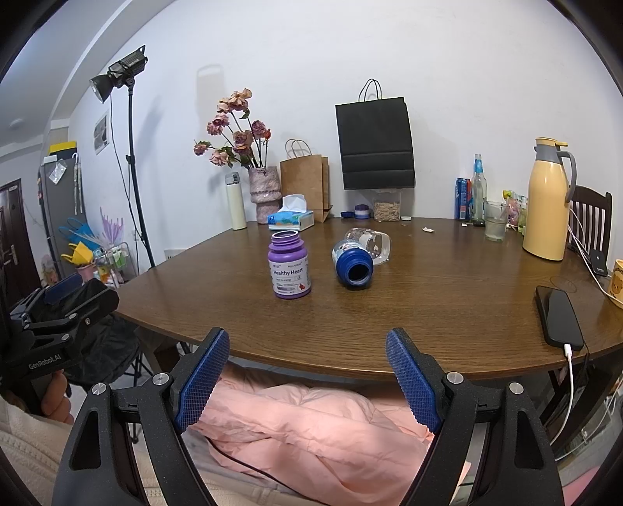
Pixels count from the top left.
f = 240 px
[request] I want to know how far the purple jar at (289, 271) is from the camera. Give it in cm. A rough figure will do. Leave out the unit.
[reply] 37
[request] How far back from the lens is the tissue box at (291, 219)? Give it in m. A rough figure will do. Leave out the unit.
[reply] 0.79
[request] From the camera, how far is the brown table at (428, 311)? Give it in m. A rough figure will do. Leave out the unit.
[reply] 0.30
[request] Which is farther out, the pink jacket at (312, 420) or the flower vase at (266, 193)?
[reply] flower vase
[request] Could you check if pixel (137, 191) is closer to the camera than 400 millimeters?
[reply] No.
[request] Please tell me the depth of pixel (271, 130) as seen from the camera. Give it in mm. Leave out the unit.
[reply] 929
